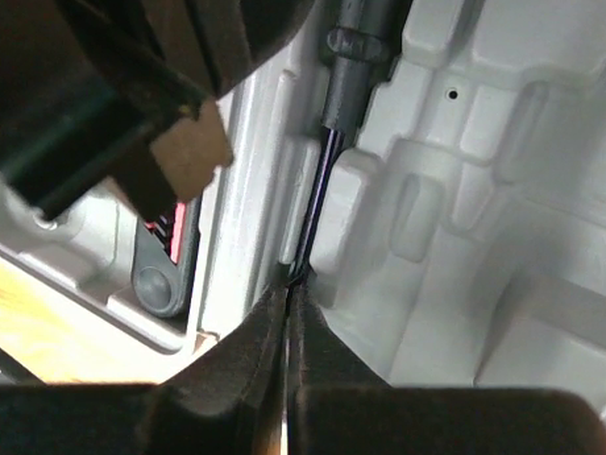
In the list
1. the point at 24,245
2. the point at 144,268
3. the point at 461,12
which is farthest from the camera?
the point at 24,245

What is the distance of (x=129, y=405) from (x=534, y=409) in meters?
0.026

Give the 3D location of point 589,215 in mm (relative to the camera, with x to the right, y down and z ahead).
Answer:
(59, -2, 104)

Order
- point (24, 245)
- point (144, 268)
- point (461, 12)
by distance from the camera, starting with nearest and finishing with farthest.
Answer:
1. point (461, 12)
2. point (144, 268)
3. point (24, 245)

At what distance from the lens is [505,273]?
0.114 m

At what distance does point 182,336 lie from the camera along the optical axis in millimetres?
159

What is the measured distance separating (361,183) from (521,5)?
48 millimetres

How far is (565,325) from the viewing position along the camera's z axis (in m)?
0.108

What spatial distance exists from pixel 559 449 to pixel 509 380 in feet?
0.310

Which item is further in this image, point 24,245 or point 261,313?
point 24,245

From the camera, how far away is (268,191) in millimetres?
124

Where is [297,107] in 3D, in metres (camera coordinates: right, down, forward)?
(-0.001, -0.028, 0.118)

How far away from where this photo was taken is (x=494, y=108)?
9.9 centimetres

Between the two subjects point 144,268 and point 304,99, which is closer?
point 304,99

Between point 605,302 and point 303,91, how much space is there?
0.080 meters

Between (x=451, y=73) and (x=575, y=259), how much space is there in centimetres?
4.7

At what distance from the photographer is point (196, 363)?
89 millimetres

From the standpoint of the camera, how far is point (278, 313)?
0.120 meters

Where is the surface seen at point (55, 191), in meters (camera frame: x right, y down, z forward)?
(-0.018, -0.003, 0.037)

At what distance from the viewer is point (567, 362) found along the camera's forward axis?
4.23 inches

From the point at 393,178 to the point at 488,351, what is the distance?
0.047m

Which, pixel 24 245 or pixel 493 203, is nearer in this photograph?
pixel 493 203

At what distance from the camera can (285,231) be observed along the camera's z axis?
135 mm
